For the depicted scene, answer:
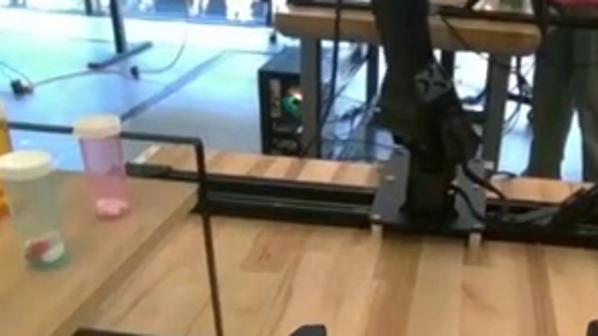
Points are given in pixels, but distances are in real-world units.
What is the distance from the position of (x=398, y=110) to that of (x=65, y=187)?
1.082 feet

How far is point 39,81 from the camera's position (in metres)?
4.061

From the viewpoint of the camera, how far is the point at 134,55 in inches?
179.76

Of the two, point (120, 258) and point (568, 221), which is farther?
point (568, 221)

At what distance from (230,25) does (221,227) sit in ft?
13.361

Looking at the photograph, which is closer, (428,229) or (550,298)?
(550,298)

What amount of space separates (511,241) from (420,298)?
0.533ft

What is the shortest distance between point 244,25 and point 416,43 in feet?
13.544

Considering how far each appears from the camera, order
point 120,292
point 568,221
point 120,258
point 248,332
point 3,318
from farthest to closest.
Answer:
point 568,221, point 120,292, point 248,332, point 120,258, point 3,318

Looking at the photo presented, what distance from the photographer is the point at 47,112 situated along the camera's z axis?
11.761 ft

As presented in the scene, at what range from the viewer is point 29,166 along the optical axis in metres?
0.359

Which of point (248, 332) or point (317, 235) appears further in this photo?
point (317, 235)

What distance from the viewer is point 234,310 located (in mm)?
593

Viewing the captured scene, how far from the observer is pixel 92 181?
43.9 cm

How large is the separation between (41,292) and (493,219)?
49.6 cm

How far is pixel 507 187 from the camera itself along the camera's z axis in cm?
83.1

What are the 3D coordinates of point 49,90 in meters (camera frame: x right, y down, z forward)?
(-1.351, -0.414, 3.911)

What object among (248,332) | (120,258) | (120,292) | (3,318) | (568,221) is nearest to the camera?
(3,318)

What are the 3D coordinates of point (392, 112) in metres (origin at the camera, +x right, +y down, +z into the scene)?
(0.097, -0.056, 0.675)

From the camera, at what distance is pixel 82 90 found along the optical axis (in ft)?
12.840

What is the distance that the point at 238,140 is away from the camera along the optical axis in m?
3.167

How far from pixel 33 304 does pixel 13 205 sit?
0.054m

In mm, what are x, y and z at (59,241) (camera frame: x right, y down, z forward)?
(-130, 42, 383)
